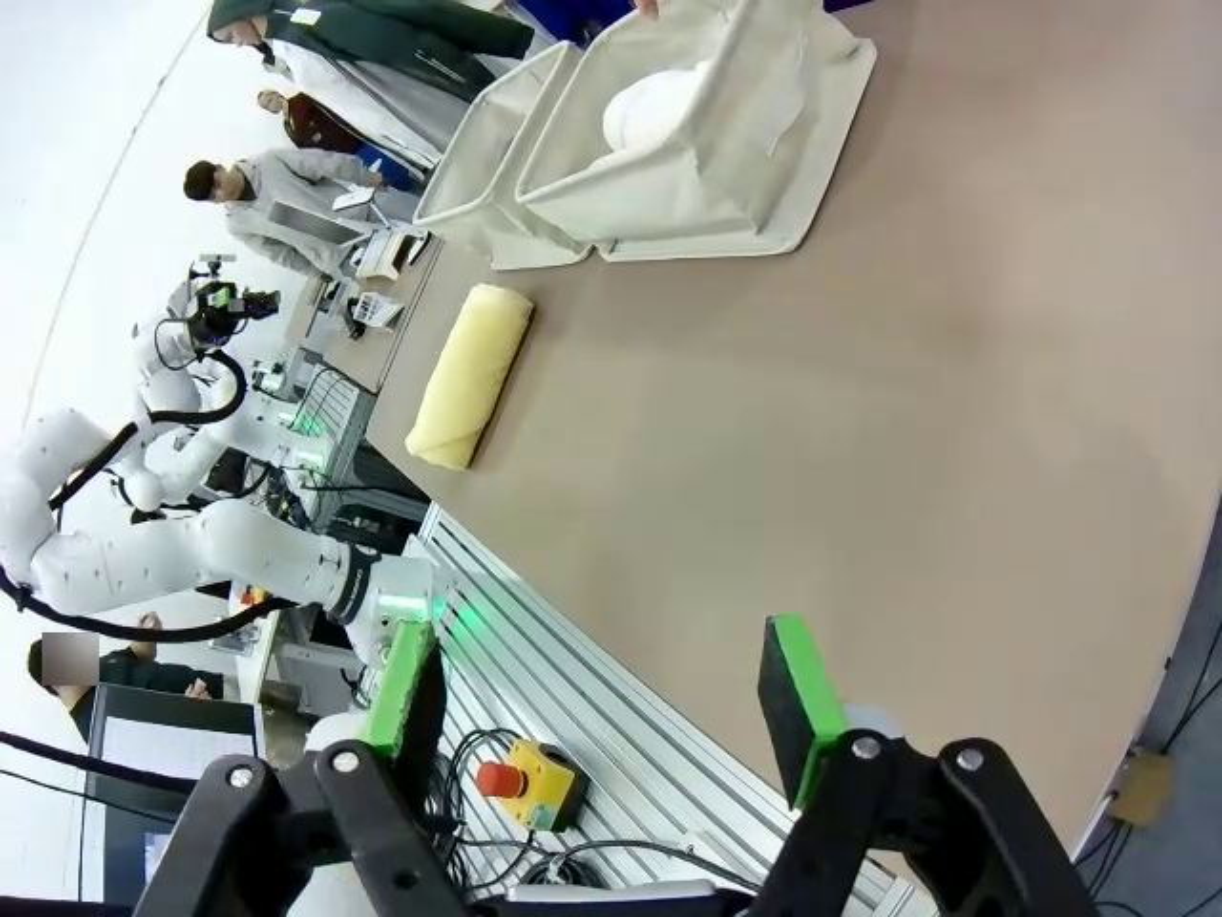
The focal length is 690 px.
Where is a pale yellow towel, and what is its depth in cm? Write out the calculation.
Location: (485, 335)
Edge pixels: (434, 463), (503, 290)
Apparent span = √((503 - 434)² + (463 - 290)²) = 186 px
True span ≈ 20.9 cm
Distance from the camera = focal length × true span / apparent span = 690 × 20.9 / 186 = 77.5 cm
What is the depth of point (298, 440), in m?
2.017
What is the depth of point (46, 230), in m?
3.645
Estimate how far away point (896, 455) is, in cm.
36.5
